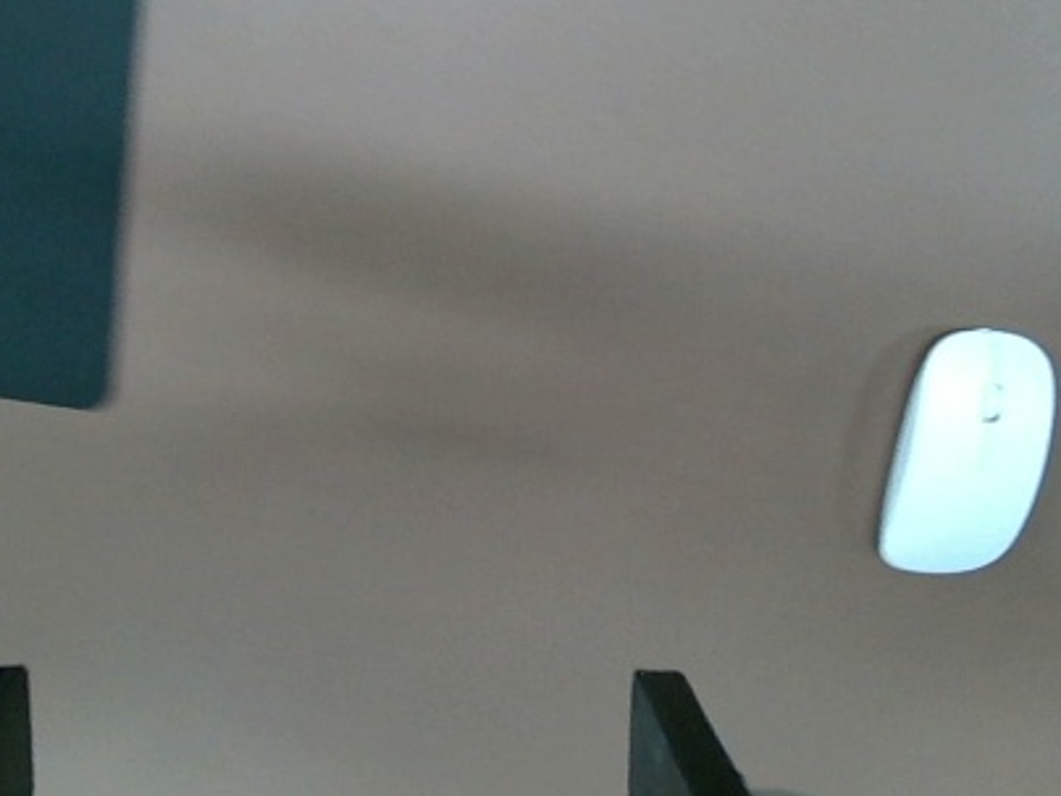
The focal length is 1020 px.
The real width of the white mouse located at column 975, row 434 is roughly 6.4 centimetres.
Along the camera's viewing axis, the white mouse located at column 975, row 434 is 41.4 centimetres out.
